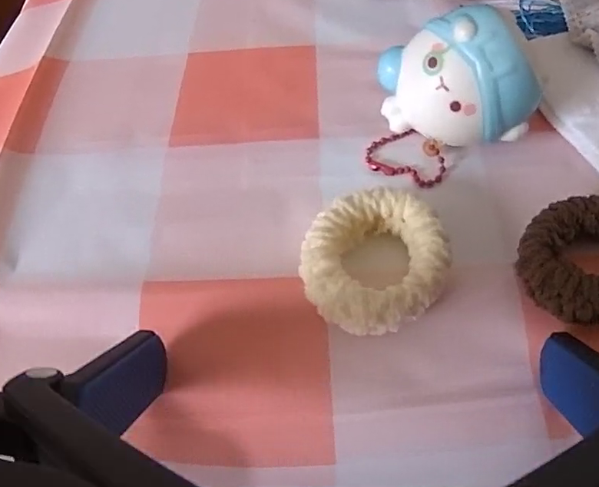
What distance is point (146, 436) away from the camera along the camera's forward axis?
14.4cm

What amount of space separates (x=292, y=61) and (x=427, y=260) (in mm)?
115

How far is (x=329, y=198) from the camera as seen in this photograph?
7.32 inches

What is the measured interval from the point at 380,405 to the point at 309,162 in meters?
0.088

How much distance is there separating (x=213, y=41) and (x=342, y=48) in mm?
57

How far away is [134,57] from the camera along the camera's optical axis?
9.25 inches

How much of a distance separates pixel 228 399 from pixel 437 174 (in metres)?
0.100

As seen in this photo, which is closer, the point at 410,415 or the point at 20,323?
the point at 410,415

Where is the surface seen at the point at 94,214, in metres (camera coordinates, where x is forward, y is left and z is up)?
(0.188, 0.070, 0.009)

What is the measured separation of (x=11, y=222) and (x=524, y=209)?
17.7 cm

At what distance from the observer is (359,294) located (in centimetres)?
14.8

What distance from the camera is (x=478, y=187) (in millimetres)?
184

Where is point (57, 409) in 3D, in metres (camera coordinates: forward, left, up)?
(0.084, 0.039, -0.027)

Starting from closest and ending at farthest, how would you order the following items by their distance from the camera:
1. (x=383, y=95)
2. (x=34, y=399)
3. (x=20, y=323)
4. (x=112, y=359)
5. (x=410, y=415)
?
1. (x=34, y=399)
2. (x=112, y=359)
3. (x=410, y=415)
4. (x=20, y=323)
5. (x=383, y=95)

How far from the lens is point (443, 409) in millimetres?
143

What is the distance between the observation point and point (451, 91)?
0.546ft

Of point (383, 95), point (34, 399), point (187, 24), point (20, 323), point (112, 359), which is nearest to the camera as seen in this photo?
point (34, 399)

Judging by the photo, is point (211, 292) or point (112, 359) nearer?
point (112, 359)

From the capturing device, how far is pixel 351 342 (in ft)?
0.515

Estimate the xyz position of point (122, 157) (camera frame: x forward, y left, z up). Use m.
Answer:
(0.202, 0.065, 0.030)

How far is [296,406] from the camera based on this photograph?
5.78 inches

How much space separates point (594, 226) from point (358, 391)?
8.6cm

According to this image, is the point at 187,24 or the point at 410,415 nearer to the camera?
the point at 410,415
